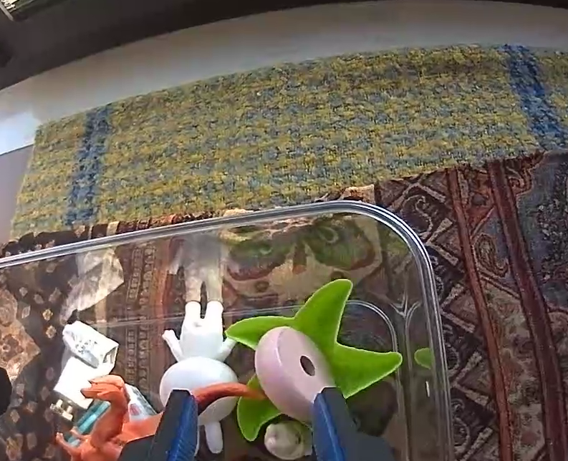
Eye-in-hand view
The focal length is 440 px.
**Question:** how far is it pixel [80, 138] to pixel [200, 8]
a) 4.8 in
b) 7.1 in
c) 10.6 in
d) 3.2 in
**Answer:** b) 7.1 in

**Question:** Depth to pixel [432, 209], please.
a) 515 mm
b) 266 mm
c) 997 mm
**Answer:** b) 266 mm

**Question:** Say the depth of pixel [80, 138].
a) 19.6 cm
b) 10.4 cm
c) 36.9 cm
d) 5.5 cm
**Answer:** c) 36.9 cm

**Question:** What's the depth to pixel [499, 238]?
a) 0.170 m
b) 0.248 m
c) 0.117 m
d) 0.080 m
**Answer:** b) 0.248 m

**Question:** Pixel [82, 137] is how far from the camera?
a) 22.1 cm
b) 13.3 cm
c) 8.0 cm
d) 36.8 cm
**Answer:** d) 36.8 cm

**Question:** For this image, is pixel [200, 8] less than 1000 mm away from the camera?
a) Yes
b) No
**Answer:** a) Yes

